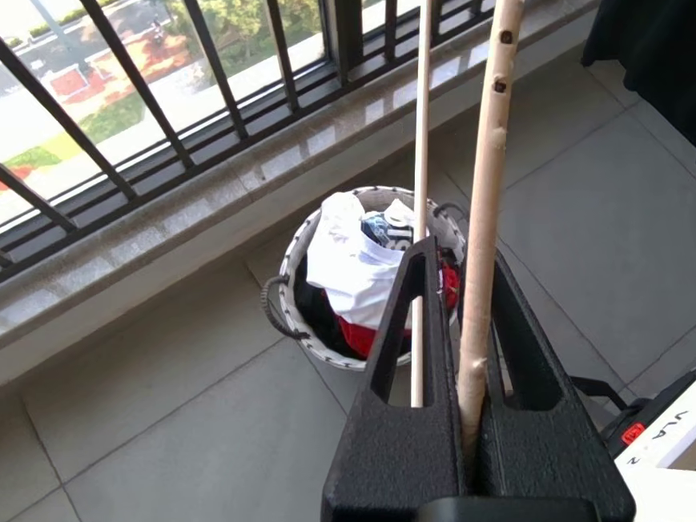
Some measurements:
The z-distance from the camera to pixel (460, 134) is 1.485 m.
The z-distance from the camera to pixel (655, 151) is 1.445 m.
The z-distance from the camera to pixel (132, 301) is 1.252 m.
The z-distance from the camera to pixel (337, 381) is 1.269 m.
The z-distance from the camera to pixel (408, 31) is 1.201 m.
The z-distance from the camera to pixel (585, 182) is 1.418 m.
